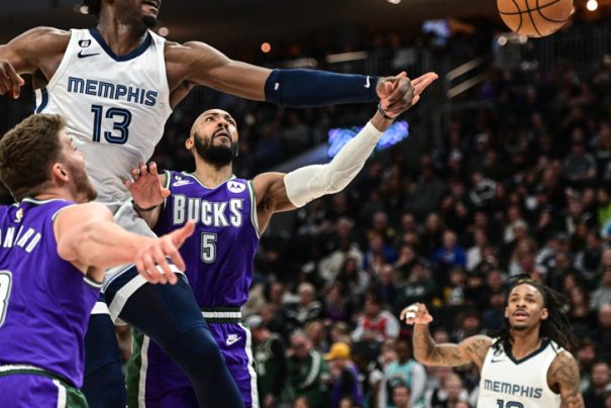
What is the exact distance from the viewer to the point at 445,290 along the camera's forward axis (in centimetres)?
1516

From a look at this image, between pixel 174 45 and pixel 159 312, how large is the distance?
4.94 ft

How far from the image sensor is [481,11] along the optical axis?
26354 mm

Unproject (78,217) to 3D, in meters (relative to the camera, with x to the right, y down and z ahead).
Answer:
(-0.82, 0.05, 4.14)

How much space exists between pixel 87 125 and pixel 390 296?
32.8ft

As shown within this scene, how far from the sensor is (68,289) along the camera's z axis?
424 cm

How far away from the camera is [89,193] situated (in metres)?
4.63

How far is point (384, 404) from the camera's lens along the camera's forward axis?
13.0 m

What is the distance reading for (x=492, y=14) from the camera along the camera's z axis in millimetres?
27020

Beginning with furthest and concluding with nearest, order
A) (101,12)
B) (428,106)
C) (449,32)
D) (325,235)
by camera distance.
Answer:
(449,32) → (428,106) → (325,235) → (101,12)

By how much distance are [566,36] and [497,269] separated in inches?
352

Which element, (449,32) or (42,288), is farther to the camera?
(449,32)

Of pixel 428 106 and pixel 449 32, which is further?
pixel 449 32

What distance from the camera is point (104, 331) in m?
5.47

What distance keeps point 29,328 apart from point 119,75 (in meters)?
2.11

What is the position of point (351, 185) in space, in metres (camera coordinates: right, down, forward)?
(0.85, -0.34, 21.07)

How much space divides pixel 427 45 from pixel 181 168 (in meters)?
5.54

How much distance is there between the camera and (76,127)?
5.88 m

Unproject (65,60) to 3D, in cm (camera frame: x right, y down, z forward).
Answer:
(-124, -74, 590)

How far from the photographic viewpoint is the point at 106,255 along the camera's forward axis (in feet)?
13.0

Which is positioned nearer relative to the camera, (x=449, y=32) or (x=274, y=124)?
(x=274, y=124)

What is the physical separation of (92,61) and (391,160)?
15939mm

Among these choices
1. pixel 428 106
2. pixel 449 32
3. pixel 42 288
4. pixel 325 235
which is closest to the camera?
pixel 42 288
